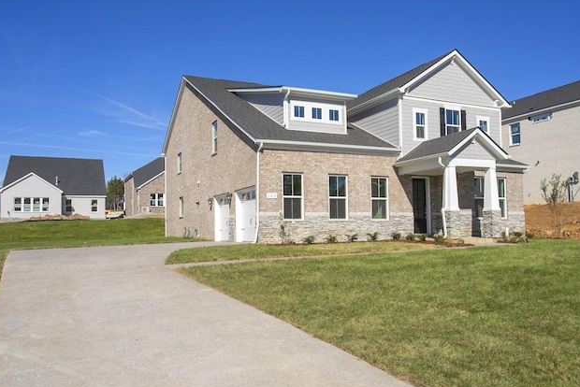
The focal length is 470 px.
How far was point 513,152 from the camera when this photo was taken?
33727 millimetres

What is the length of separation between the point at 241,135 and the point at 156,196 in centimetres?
3210

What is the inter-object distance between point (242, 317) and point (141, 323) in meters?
1.35

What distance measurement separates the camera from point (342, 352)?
16.4 feet

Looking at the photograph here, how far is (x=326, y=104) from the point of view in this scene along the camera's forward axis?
20865 mm

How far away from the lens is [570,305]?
6.57 m

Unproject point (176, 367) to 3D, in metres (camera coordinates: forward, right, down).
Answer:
(4.65, -1.11, 1.71)

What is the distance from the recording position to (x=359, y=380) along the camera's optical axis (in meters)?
4.23

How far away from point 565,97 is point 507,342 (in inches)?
1198

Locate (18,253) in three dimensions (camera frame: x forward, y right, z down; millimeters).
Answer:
(16438, -9398, 2086)

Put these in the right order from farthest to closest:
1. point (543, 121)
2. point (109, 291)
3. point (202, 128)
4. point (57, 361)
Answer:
point (543, 121) → point (202, 128) → point (109, 291) → point (57, 361)

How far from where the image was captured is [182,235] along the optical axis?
2780 centimetres

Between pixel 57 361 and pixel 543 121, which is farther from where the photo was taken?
pixel 543 121

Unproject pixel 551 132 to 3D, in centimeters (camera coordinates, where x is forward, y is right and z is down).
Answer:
(3077, 1699, -398)

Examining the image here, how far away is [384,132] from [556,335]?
17.2 metres

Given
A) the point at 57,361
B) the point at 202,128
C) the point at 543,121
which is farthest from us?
the point at 543,121

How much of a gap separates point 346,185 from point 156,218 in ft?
86.9

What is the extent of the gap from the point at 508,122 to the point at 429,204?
16642 millimetres

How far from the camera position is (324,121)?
2082cm

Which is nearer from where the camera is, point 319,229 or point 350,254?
point 350,254

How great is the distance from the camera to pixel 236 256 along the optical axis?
43.2ft

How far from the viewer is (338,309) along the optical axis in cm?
669
